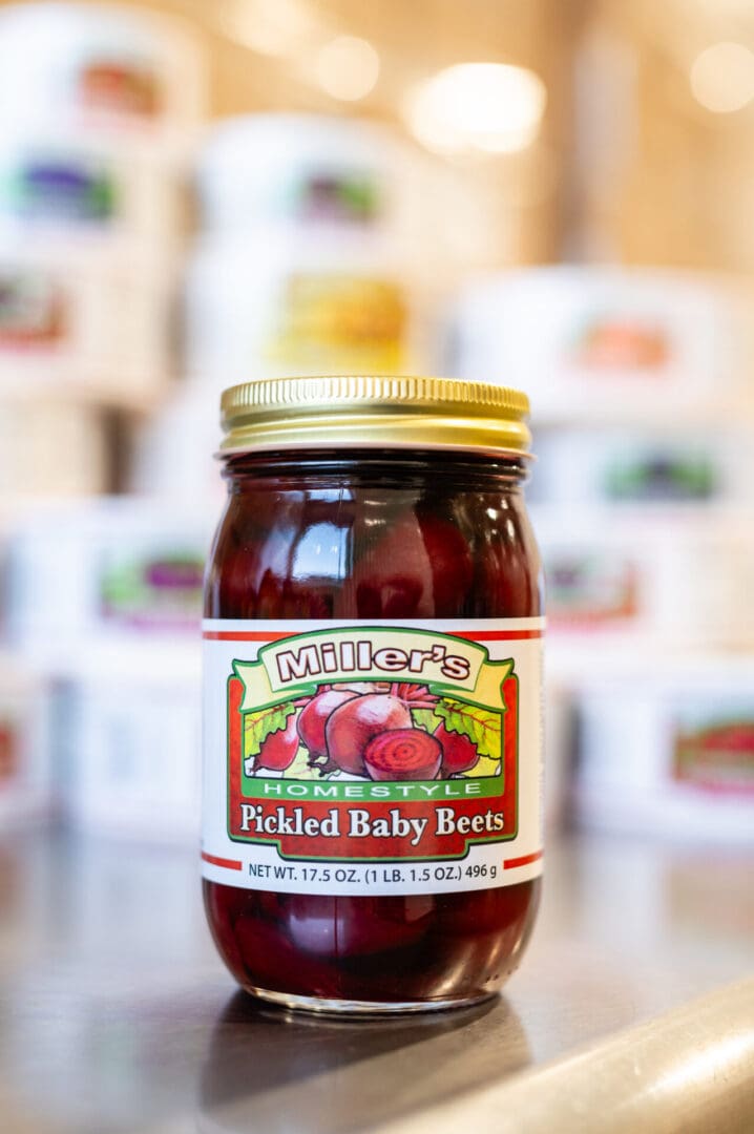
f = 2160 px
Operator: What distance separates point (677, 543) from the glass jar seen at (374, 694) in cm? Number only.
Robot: 39.9
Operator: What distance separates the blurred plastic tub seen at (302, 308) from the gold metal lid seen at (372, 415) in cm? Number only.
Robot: 38.8
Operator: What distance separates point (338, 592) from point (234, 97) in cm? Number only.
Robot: 59.7
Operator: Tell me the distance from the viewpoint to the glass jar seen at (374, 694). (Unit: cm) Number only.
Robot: 47.6
